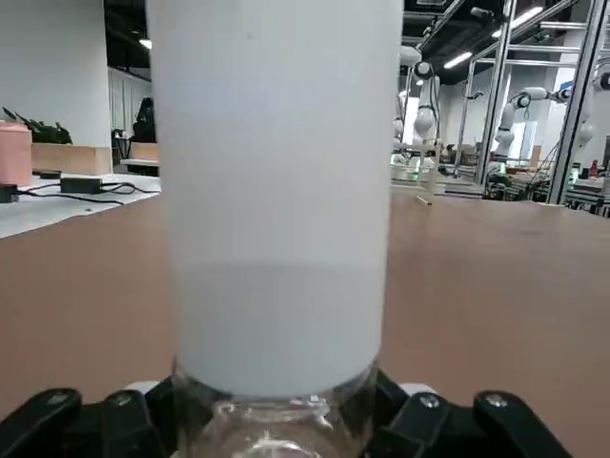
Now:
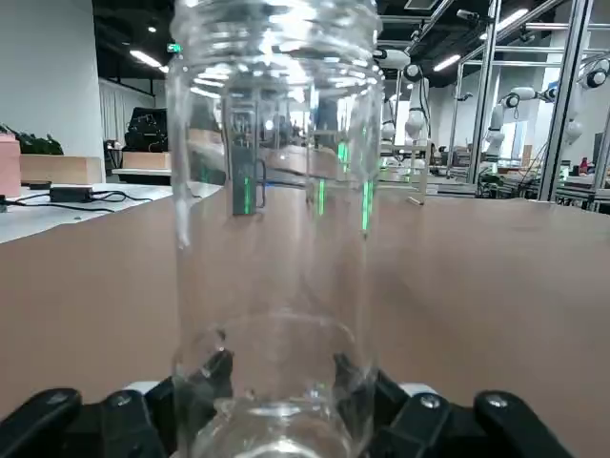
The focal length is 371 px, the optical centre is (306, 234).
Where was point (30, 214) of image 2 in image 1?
[41, 204]
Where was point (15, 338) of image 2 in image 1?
[34, 332]
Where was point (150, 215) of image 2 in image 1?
[158, 208]
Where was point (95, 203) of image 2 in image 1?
[105, 195]
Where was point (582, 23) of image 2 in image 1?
[600, 23]
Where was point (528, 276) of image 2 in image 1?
[537, 282]
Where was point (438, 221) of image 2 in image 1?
[447, 223]
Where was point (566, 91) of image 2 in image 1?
[580, 92]
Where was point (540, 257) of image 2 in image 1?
[550, 263]
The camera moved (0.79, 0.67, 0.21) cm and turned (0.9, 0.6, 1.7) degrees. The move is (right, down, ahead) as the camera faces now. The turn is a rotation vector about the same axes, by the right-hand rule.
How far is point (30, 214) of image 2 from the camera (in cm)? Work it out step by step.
Match in image 1: (41, 204)
Lens distortion: small
With the camera's turn undone = (41, 204) rotated by (-0.9, -0.6, -1.7) degrees = (35, 218)
Shift in x = 35 - 30 = 5 px, too small to triangulate
Estimated depth ≈ 71.2 cm
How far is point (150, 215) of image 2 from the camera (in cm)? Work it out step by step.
Match in image 1: (158, 208)
Lens distortion: small
With the camera's turn undone = (158, 208) rotated by (-0.9, -0.6, -1.7) degrees = (153, 218)
Shift in x = 153 - 150 = 3 px, too small to triangulate
Estimated depth ≈ 73.0 cm
